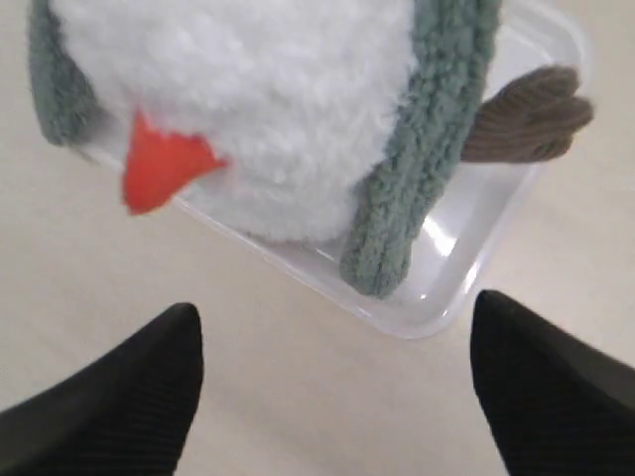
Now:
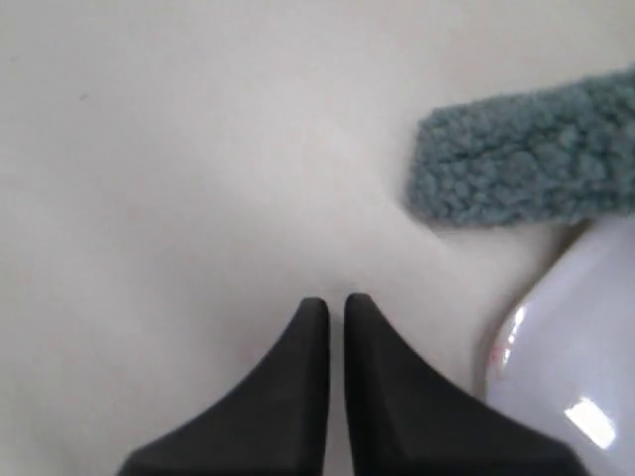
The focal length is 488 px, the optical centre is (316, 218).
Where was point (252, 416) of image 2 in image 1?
on the gripper
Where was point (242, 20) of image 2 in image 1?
out of view
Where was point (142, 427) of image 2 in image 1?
out of view
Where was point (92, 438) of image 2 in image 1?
out of view
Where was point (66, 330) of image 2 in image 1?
out of view
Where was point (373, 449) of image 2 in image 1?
on the gripper
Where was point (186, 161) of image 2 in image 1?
out of view
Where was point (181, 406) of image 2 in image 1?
out of view
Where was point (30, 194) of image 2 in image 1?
out of view
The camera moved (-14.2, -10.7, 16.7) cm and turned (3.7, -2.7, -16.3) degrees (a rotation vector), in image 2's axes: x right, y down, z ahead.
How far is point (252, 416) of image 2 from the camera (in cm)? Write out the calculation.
Same point in image 1: it moves with the camera, so can't triangulate
Estimated depth ~ 6.6 cm
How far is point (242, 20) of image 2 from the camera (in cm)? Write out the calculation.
Same point in image 1: out of view, so can't triangulate
Estimated depth ~ 15.2 cm
